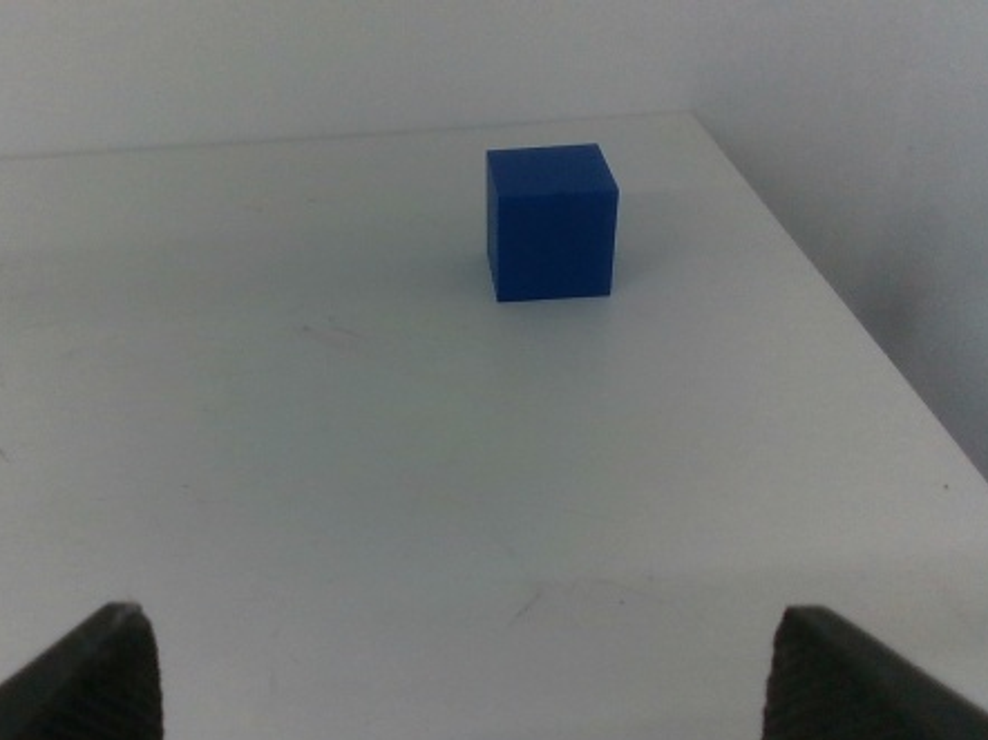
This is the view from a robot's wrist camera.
L/R of the blue cube w.r.t. gripper: Right.
gripper-frame vertical shift to the blue cube: Up: 1.1 centimetres.
viewer distance to the blue cube: 42.2 centimetres.
